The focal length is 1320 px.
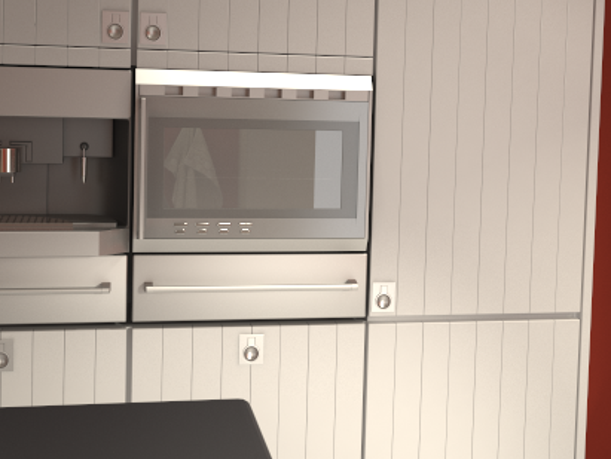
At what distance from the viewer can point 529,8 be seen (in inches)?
140

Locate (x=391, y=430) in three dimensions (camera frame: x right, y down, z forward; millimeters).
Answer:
(240, 553, 3672)

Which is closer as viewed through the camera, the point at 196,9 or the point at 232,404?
the point at 232,404

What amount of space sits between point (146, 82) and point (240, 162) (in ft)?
1.03

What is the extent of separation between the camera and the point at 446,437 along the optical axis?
3698 mm

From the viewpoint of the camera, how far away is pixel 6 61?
11.1 feet

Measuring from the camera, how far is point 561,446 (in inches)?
148

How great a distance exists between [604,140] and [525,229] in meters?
0.92

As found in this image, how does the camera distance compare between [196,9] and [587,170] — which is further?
[587,170]

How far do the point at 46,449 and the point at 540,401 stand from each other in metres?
1.81

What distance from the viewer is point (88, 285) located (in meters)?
3.50

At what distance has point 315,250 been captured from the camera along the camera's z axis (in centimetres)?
356

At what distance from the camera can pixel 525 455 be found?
3.74 meters

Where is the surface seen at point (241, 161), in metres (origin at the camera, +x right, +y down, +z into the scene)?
(-0.16, -0.18, 3.49)

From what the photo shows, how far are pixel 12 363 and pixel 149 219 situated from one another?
50cm

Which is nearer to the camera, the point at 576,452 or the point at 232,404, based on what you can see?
the point at 232,404

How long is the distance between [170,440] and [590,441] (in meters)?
2.57

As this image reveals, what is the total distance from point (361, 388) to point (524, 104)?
0.90 metres

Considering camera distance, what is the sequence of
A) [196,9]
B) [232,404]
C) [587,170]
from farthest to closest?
1. [587,170]
2. [196,9]
3. [232,404]

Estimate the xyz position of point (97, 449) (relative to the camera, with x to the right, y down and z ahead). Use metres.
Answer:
(-0.34, 0.37, 2.29)

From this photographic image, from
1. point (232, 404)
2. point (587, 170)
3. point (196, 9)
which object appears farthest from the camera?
point (587, 170)

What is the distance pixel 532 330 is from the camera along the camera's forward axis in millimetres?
3694

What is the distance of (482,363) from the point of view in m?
3.68
